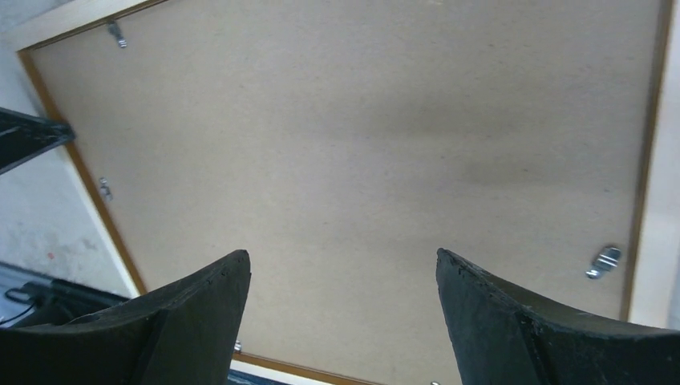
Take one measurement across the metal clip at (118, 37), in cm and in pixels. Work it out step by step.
Physical size: about 2.0 cm
Endpoints: (109, 22), (125, 47)
Apparent size = sqrt((125 - 109)^2 + (47 - 22)^2) = 30 px
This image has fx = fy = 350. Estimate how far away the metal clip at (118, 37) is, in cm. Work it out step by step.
Depth = focal length * physical size / apparent size = 350 * 2.0 / 30 = 23.3 cm
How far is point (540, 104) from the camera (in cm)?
16.7
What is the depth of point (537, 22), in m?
0.154
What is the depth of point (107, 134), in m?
0.301
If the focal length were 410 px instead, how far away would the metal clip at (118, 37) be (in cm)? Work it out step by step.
Depth = focal length * physical size / apparent size = 410 * 2.0 / 30 = 27.3 cm
